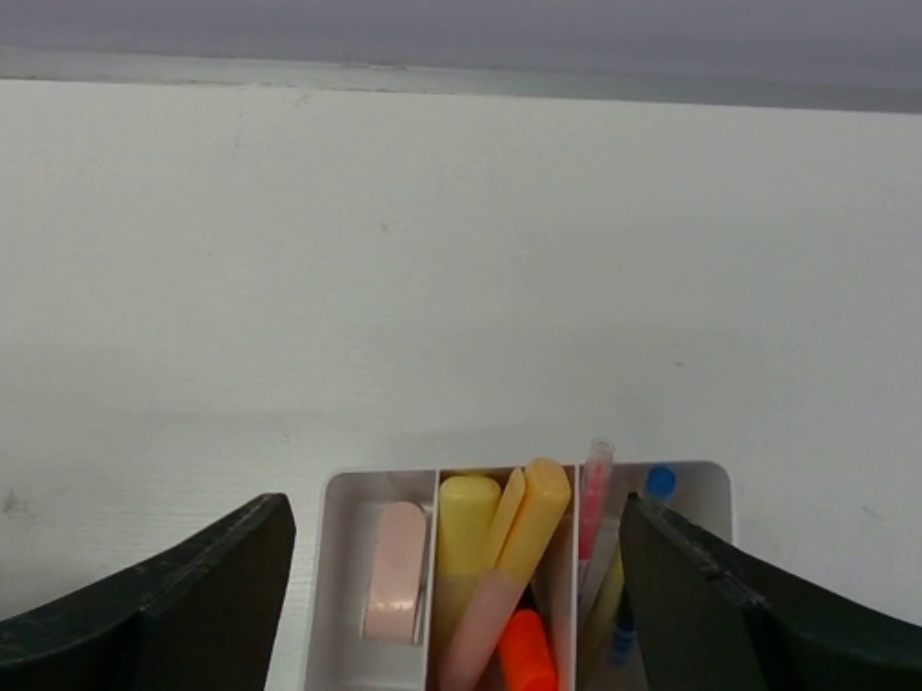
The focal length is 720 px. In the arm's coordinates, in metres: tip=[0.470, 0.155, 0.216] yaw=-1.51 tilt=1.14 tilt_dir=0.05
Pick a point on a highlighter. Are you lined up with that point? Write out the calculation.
Highlighter: at (468, 497)
Going straight down, the gripper lands at: (454, 562)
Error right in the picture: about 0.005 m
Error up in the picture: about 0.023 m
Picture right, in the arm's axes = (cos(yaw), sin(yaw)) = (cos(-1.51), sin(-1.51)) = (0.061, -0.998)
Picture up, in the arm's axes = (-sin(yaw), cos(yaw)) = (0.998, 0.061)
Move = error right * picture right + error up * picture up = 0.005 * (0.061, -0.998) + 0.023 * (0.998, 0.061) = (0.023, -0.004) m
New position = tip + move = (0.470, 0.155) + (0.023, -0.004) = (0.493, 0.151) m
Length of the move = sqrt(0.023^2 + (-0.004)^2) = 0.023 m
Lined up (within 0.02 m)? 0.023 >= 0.02, so no
